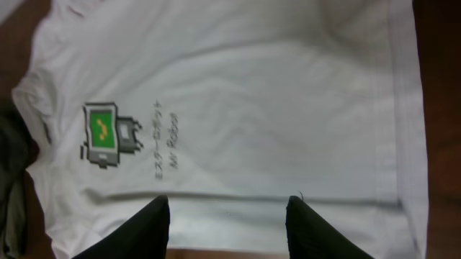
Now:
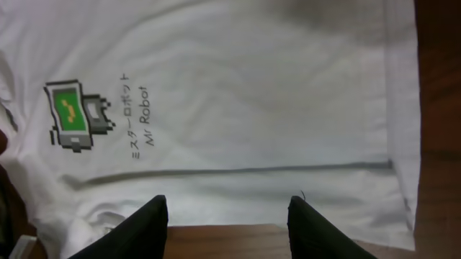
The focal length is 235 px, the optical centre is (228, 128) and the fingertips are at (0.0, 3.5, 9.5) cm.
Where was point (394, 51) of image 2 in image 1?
[403, 101]
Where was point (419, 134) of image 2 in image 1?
[427, 178]
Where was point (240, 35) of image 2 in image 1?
[267, 77]
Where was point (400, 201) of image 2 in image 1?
[410, 242]
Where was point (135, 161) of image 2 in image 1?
[157, 181]
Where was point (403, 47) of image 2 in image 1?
[410, 99]
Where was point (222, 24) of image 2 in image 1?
[252, 67]
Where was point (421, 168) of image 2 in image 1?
[429, 210]
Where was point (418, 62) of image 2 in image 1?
[424, 112]
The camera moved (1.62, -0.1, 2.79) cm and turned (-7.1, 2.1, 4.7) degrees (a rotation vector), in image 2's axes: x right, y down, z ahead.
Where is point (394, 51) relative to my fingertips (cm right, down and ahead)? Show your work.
Match in image 1: (403, 101)
Lens distortion: small
Without the rotation = (403, 101) rotated by (7.1, -2.1, -4.7) degrees = (390, 58)
Shift in y = 58 - 51 = 7 px, too small to triangulate
Depth by eye ~ 19.7 cm
Right of the camera ~ 14.1 cm
Down from the camera ~ -6.6 cm
Offset = (right, down, depth) - fingertips = (14.1, -6.6, 19.7) - (0.0, 3.5, 9.5) = (14.1, -10.1, 10.2) cm
Between the fingers? no
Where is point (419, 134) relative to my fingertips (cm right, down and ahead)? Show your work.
Match in image 1: (427, 178)
Lens distortion: small
Without the rotation = (427, 178) rotated by (7.1, -2.1, -4.7) degrees = (412, 132)
Shift in x = 412 - 419 = -7 px, too small to triangulate
Depth by eye ~ 20.0 cm
Right of the camera ~ 16.5 cm
Down from the camera ~ 0.6 cm
Offset = (right, down, depth) - fingertips = (16.5, 0.6, 20.0) - (0.0, 3.5, 9.5) = (16.5, -2.9, 10.5) cm
Between the fingers? no
